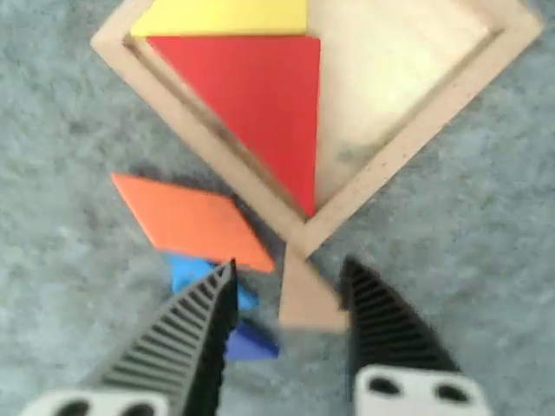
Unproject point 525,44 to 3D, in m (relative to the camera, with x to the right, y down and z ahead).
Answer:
(0.082, -0.051, 0.126)

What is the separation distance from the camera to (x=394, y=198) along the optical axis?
0.148m

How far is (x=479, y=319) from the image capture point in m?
0.155

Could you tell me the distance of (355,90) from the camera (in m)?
0.137

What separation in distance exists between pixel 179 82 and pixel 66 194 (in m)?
0.068

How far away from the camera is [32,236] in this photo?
0.566 ft

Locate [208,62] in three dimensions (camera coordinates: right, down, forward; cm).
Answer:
(-2.1, -5.0, 14.0)

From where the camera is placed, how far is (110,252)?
0.553 ft

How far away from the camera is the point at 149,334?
0.089 meters

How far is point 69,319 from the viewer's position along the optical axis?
0.574ft

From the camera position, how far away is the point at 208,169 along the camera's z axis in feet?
0.523

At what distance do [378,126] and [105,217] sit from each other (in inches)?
4.56

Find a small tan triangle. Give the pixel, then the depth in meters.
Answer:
(307,299), 0.159 meters

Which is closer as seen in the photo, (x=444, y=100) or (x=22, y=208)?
(x=444, y=100)

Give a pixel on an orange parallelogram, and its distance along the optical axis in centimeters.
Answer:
(192, 222), 14.9 centimeters

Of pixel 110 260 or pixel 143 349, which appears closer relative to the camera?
pixel 143 349

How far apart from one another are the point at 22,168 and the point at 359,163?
0.141 m
